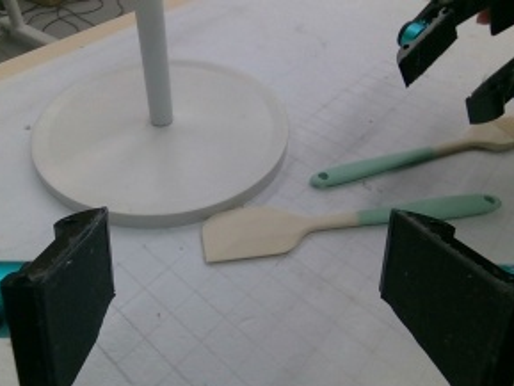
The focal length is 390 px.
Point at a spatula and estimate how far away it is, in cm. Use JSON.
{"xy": [255, 232], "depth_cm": 25.5}
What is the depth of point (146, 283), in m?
0.230
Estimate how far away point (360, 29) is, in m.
0.459
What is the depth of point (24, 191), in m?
0.281
